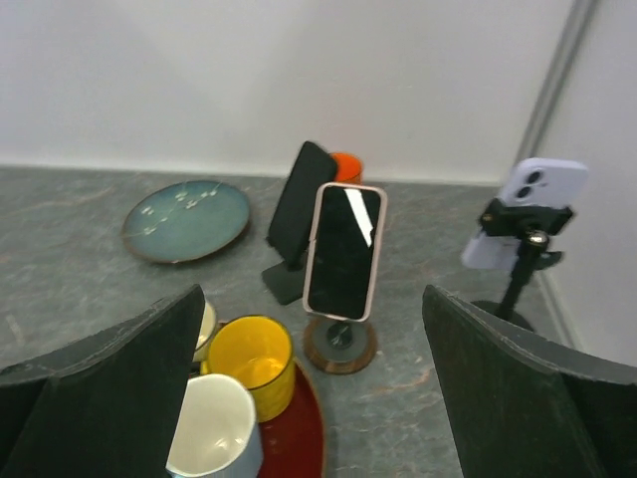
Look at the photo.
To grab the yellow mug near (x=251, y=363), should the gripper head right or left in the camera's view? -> left
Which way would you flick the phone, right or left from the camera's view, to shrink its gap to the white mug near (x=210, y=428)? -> left
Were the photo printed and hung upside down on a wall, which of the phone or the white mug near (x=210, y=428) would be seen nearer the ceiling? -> the white mug
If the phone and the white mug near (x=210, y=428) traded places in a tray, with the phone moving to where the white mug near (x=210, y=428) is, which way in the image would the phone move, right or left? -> left
